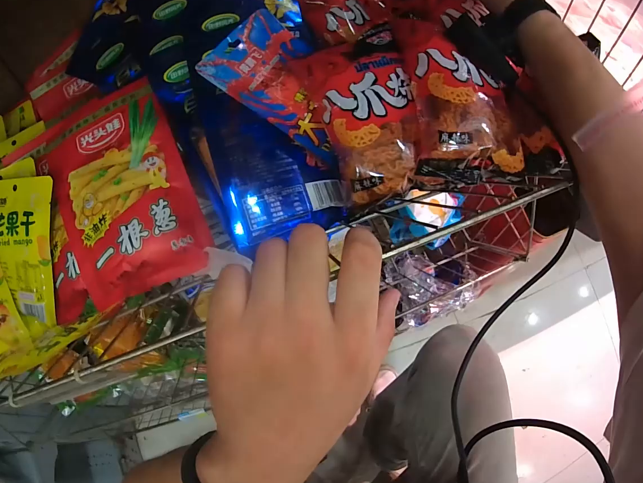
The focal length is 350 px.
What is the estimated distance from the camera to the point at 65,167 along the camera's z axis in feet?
0.93

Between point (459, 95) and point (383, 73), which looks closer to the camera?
point (459, 95)

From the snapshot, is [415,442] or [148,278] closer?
[148,278]

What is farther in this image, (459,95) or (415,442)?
(415,442)

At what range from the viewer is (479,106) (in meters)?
0.26

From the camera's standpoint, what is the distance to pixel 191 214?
1.022 feet

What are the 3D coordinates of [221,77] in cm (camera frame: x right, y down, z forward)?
(-8.4, -14.2, 26.6)

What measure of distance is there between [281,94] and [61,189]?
0.791 ft

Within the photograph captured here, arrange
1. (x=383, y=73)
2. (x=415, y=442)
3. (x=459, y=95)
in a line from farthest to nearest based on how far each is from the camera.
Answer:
(x=415, y=442) > (x=383, y=73) > (x=459, y=95)

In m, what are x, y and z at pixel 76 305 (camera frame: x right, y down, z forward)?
(-0.251, 0.058, 0.287)

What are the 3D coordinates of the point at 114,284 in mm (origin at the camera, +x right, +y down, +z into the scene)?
(-189, 35, 276)

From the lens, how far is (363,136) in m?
0.27

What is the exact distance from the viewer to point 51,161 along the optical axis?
0.947 ft

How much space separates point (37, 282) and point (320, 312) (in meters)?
0.32

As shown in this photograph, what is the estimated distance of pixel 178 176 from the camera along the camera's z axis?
31.5 cm

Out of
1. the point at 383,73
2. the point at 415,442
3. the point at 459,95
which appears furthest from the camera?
the point at 415,442

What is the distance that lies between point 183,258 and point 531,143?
0.32 meters

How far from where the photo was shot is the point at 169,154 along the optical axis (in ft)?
1.04

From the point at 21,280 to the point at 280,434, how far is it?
33.1cm

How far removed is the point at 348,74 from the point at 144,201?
215mm

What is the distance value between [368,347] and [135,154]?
28.6 centimetres

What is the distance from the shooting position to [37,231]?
26.5 cm

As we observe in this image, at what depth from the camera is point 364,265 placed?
16.7 cm
